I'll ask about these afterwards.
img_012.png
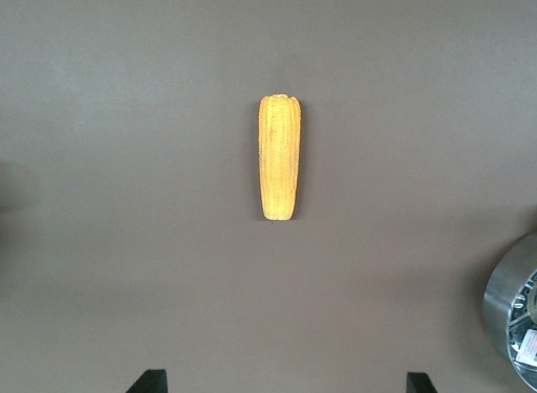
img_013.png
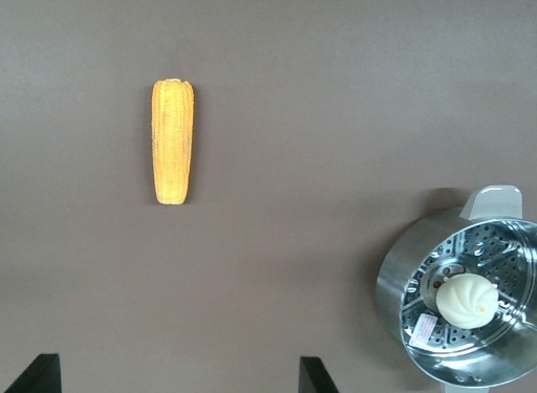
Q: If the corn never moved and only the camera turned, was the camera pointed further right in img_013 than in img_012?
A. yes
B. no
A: A
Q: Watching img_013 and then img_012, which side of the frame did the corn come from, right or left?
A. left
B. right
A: A
